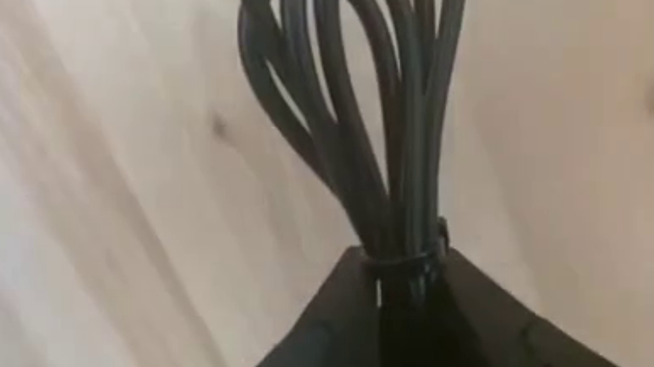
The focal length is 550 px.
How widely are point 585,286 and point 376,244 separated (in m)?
0.10

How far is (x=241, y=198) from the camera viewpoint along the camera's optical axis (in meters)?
0.15

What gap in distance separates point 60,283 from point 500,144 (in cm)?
12.9

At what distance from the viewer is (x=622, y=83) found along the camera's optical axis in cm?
15.2

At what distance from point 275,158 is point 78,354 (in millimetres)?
81

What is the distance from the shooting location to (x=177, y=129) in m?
0.15

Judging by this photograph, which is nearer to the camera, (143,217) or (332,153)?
(332,153)

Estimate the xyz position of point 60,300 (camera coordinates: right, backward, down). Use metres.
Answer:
(-0.075, -0.158, 0.033)

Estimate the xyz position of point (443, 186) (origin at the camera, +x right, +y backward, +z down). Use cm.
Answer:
(3.3, -15.6, 0.1)

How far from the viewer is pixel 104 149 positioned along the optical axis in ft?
0.49

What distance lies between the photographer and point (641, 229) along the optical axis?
162 mm

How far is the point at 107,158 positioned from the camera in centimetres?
14.9

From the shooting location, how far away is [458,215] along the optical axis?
15.8cm

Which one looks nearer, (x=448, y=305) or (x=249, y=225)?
(x=448, y=305)

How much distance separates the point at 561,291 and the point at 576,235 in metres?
0.02

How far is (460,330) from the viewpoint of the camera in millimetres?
72

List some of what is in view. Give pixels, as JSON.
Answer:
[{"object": "black cord", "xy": [363, 70]}]

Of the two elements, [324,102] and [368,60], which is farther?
[368,60]
